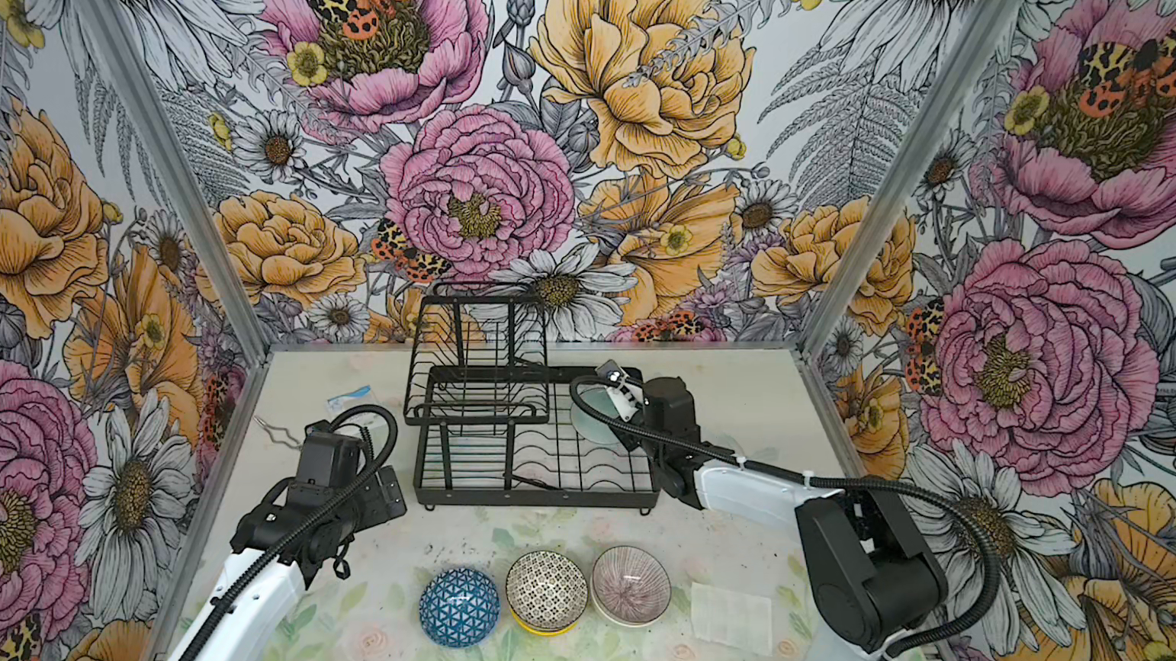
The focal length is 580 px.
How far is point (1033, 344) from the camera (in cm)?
75.2
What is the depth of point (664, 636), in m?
0.862
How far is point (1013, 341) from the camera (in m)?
0.780
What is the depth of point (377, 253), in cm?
110.1
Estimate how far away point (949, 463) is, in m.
0.894
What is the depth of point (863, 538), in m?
0.548
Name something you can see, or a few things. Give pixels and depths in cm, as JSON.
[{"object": "pink striped ceramic bowl", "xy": [631, 587], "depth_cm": 87.2}, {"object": "brown patterned ceramic bowl", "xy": [546, 590], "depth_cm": 86.8}, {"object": "clear plastic compartment box", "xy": [728, 617], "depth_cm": 87.2}, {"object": "blue geometric patterned bowl", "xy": [455, 614], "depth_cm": 86.8}]
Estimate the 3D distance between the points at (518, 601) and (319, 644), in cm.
30.0
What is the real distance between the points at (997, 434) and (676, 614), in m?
0.514
